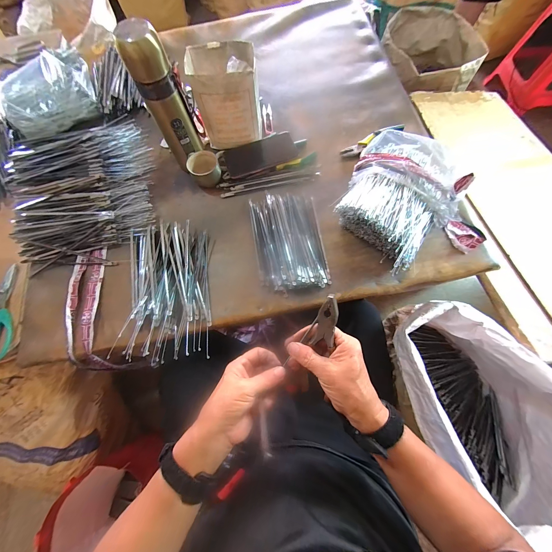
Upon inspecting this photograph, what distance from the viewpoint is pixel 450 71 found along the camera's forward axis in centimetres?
87.5

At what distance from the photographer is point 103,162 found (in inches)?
19.60

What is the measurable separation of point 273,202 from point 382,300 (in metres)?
0.82

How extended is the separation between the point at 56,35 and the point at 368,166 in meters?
1.05

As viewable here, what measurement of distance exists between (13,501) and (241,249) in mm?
1245

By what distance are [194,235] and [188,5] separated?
2.46 meters

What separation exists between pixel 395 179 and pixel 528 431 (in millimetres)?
620

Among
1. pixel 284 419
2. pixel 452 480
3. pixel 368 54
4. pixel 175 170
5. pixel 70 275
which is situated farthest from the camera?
pixel 368 54

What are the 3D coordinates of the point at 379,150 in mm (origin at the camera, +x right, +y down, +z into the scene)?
(208, -252, 489)

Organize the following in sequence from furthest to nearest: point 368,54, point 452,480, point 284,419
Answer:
point 368,54
point 284,419
point 452,480

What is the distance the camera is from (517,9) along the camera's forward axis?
1.23m

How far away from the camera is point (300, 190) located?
0.51 m

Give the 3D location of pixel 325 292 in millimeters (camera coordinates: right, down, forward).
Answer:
(91, 30, 447)

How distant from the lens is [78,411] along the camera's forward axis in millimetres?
621

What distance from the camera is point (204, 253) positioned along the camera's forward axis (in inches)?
18.81

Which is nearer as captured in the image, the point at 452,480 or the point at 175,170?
the point at 452,480

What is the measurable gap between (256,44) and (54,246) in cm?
74.2

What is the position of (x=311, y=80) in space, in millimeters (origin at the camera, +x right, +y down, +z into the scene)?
(90, -489, 610)

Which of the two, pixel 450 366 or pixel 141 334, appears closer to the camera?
pixel 141 334

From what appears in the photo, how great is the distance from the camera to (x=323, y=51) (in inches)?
24.96

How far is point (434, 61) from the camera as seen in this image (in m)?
1.08

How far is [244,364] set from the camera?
0.33 meters

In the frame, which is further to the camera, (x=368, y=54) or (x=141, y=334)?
(x=368, y=54)
